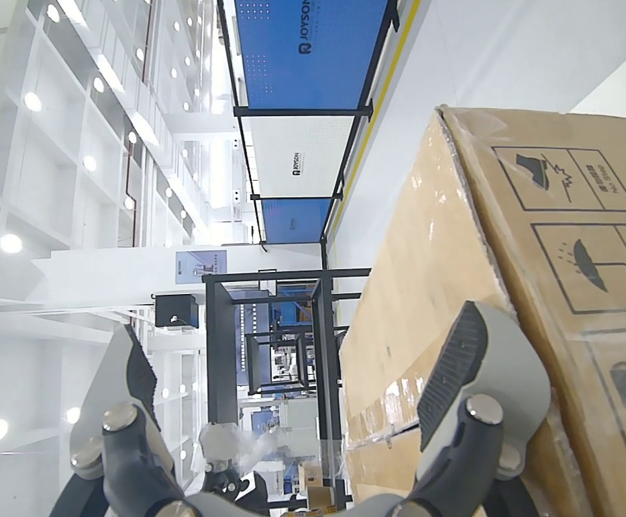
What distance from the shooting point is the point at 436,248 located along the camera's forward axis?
0.136 m

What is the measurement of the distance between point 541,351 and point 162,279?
3972 mm

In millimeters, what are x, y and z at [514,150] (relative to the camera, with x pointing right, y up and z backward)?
(75, 40, -123)

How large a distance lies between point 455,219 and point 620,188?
6.3 cm

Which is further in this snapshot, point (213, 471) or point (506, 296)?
point (213, 471)

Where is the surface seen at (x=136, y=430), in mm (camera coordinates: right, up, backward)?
(-42, -41, -72)

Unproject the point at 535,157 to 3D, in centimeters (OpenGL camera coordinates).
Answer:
(8.2, 3.7, -12.2)

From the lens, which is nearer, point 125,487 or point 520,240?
point 125,487

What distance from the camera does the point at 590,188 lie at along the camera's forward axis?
0.378 ft

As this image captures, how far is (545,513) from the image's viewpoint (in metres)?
0.074

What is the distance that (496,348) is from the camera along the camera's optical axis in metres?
0.081

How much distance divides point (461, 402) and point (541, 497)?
1.44 inches

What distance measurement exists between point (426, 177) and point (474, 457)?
0.363ft

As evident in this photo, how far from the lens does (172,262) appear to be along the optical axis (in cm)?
368.1

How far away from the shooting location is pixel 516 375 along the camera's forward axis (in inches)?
3.03

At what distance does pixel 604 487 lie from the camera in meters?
0.066

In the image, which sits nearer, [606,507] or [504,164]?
[606,507]

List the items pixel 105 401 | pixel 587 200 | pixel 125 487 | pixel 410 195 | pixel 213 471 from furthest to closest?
pixel 213 471 > pixel 410 195 > pixel 587 200 > pixel 105 401 > pixel 125 487

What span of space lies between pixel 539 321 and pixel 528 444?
34 mm

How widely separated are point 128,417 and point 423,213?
13.3 centimetres

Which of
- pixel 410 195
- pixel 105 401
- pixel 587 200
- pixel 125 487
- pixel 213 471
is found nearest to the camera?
pixel 125 487

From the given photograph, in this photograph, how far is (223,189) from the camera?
19.662 ft

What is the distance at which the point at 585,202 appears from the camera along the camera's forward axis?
0.364 ft
